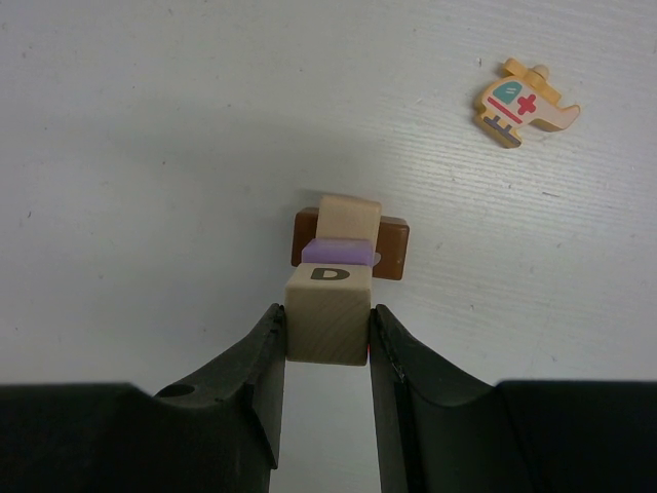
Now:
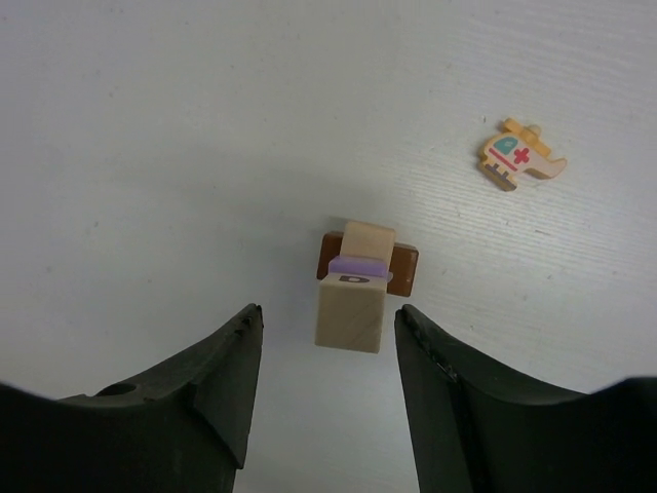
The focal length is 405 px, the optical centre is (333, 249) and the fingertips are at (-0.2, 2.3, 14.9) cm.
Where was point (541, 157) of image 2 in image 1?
[550, 105]
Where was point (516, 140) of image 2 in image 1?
[520, 85]
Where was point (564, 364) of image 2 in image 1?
[574, 340]
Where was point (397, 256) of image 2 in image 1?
[385, 233]
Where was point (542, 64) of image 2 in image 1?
out of view
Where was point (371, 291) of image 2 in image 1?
[350, 290]
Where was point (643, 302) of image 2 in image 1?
out of view
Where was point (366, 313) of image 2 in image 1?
[348, 317]
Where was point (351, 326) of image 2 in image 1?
[331, 334]
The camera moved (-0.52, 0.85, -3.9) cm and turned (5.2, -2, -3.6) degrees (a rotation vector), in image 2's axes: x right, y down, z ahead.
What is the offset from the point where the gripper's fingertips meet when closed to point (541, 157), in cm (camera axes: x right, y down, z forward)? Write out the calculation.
In image 1: (550, 105)
Lens distortion: small
Corrected for the turn = (550, 105) rotated by (-5.2, 2, 3.6) degrees = (570, 157)
Disparity in x = 570 − 541 = 29 px
Pixels from centre = 570 − 333 = 237 px
Depth = (focal length × move right − pixels from centre × move ahead) ÷ disparity = (405 × (-0.52) − 237 × (-3.9)) ÷ 29 = (-210.6 − (-924.3)) ÷ 29 = 713.7 ÷ 29 = 24.6 cm
Right of the camera ≈ 12.8 cm
Down from the camera ≈ -5.6 cm
Offset = (right, down, depth) − fingertips = (12.8, -5.6, 24.6) − (-0.2, 2.3, 14.9) = (13.0, -7.9, 9.7) cm
Is that point where the fingertips would close? no
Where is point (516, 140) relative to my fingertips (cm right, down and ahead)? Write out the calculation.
In image 1: (520, 85)
Lens distortion: small
Corrected for the turn = (520, 85) rotated by (-5.2, 2, 3.6) degrees = (540, 136)
Disparity in x = 540 − 516 = 24 px
Pixels from centre = 540 − 333 = 207 px
Depth = (focal length × move right − pixels from centre × move ahead) ÷ disparity = (405 × (-0.52) − 207 × (-3.9)) ÷ 24 = (-210.6 − (-807.3)) ÷ 24 = 596.7 ÷ 24 = 24.9 cm
Right of the camera = (x − centre x) × depth ÷ focal length = (516 − 333) × 24.9 ÷ 405 = 11.3 cm
Down from the camera = (y − centre y) × depth ÷ focal length = (140 − 249) × 24.9 ÷ 405 = -6.7 cm
Offset = (right, down, depth) − fingertips = (11.3, -6.7, 24.9) − (-0.2, 2.3, 14.9) = (11.5, -9.0, 10.0) cm
Is that point where the fingertips would close? no
